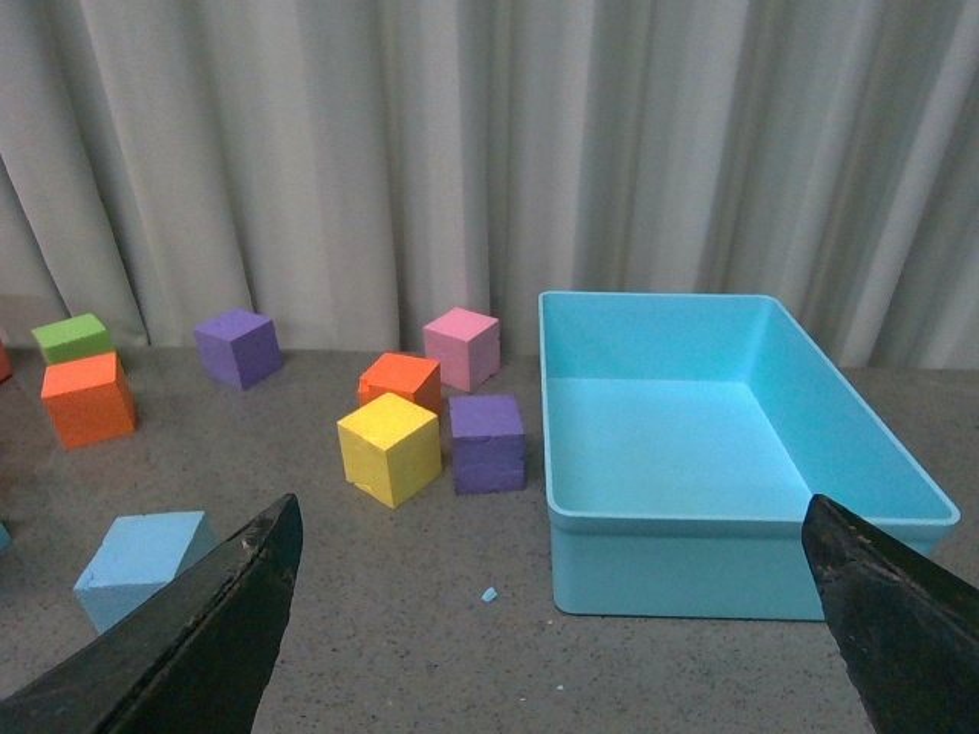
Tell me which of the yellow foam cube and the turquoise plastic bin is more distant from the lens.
the turquoise plastic bin

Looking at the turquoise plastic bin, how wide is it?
27.9 cm

